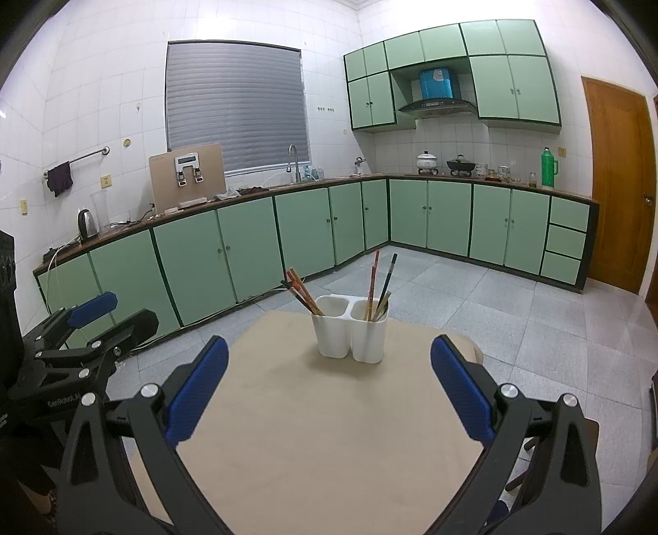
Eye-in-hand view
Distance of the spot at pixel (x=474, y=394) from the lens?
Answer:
7.2 cm
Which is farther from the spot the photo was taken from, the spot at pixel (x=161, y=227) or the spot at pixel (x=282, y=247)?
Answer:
the spot at pixel (x=282, y=247)
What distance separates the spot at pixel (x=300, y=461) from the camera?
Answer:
30.5 cm
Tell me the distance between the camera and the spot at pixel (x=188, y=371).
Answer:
8.1 cm
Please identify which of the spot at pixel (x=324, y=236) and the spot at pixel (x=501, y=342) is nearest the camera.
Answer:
the spot at pixel (x=501, y=342)
